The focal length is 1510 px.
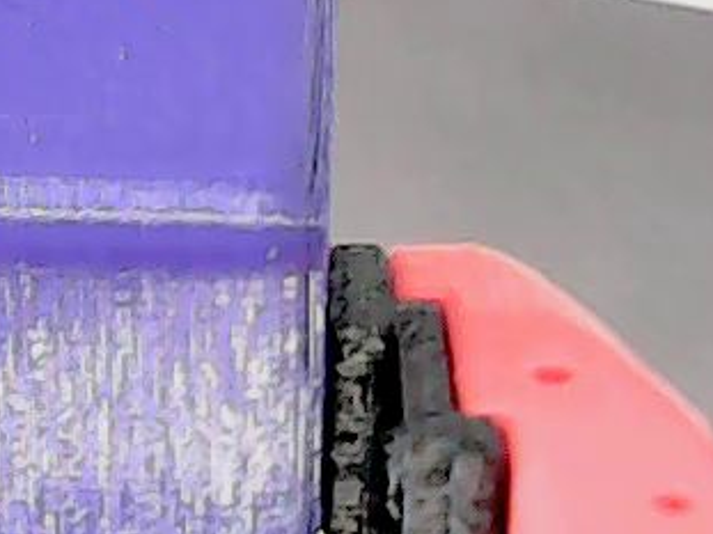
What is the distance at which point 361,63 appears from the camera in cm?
15.5

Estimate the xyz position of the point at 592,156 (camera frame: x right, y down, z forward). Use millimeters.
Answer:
(24, -11, 157)

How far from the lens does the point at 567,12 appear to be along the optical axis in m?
0.15

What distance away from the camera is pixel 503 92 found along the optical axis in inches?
6.11

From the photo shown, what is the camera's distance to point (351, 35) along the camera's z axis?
0.505ft

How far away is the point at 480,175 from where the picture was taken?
0.16 m

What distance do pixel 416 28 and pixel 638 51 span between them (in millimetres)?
23

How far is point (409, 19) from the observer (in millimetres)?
153

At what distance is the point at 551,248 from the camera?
0.16m

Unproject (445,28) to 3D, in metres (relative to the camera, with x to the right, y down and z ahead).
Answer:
(0.009, -0.024, 0.153)

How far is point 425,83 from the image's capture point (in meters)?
0.15

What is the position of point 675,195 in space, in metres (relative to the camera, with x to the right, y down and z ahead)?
(0.033, -0.007, 0.157)

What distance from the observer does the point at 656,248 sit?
15.9 cm
